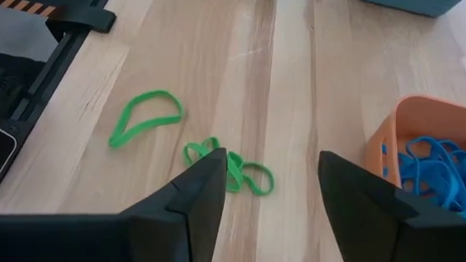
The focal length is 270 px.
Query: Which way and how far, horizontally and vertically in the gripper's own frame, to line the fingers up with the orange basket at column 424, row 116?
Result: Move the gripper 13.2 centimeters right and 2.4 centimeters down.
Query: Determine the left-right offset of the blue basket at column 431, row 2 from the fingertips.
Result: Around 21.8 centimeters right.
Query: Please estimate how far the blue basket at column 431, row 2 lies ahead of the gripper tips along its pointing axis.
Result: About 26.9 centimeters.
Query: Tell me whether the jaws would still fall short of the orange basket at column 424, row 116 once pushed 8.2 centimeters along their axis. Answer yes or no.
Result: Yes
